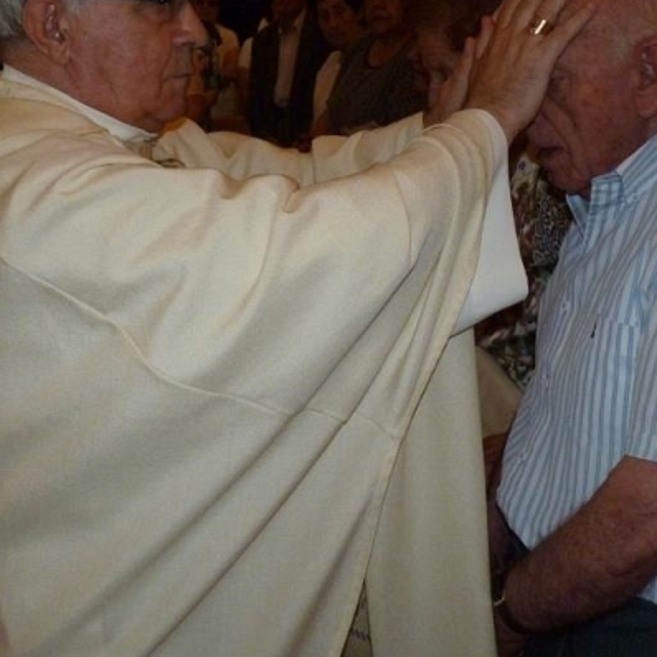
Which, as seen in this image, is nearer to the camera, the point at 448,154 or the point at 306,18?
the point at 448,154

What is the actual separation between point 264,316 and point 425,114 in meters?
0.84

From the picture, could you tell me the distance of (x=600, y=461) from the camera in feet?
4.87

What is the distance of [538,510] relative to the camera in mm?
1586

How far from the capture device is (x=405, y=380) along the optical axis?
4.74ft

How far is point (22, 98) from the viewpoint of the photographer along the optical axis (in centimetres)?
155

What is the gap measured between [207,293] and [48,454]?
323 millimetres

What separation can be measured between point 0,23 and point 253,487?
30.2 inches

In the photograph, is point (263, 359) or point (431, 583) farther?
point (431, 583)

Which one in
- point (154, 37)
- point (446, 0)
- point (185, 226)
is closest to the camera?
point (185, 226)

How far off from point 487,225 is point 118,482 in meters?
0.60

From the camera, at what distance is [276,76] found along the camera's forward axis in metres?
5.67

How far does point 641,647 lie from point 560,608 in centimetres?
13

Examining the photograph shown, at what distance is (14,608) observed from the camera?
4.83 ft

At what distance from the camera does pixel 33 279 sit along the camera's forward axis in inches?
52.8

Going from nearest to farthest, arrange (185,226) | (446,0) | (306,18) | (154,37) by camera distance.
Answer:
(185,226) < (154,37) < (446,0) < (306,18)

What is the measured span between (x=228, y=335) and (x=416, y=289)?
0.89 ft

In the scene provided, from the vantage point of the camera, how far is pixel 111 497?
141cm

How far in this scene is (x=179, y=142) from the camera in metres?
2.11

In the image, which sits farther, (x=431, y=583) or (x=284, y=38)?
(x=284, y=38)

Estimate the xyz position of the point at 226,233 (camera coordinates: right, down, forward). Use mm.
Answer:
(-122, -114, 1295)

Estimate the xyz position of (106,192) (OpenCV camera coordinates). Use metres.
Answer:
(-0.27, -0.17, 1.31)

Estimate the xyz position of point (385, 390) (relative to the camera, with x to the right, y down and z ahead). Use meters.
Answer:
(0.08, 0.08, 1.45)
